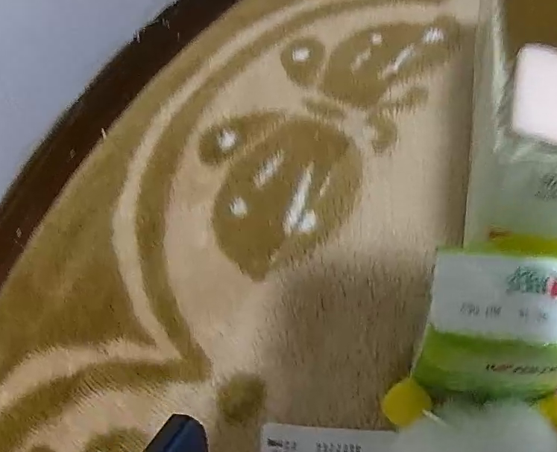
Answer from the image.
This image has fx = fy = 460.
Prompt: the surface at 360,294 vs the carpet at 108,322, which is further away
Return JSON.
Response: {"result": "carpet at 108,322"}

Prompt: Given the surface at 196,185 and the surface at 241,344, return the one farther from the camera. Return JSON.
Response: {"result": "surface at 196,185"}

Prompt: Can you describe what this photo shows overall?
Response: The photo looks down on a tan and brown patterned carpet with a butterfly-like design and curved borders. On the right are some packages, including a green and white one with printing on it, along with yellow pieces and something white and fuzzy near the bottom. A dark edge and a pale grey surface fill the upper left corner.

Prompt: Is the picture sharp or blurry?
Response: It is somewhat blurry, and the printed text is hard to read.

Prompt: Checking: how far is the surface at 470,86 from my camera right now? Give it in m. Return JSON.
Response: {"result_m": 0.225}

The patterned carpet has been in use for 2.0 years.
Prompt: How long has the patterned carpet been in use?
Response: 2.0 years

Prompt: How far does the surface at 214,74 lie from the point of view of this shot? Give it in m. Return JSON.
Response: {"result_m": 0.301}

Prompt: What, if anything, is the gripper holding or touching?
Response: It isn't clear from the photo that the gripper is holding or touching anything.

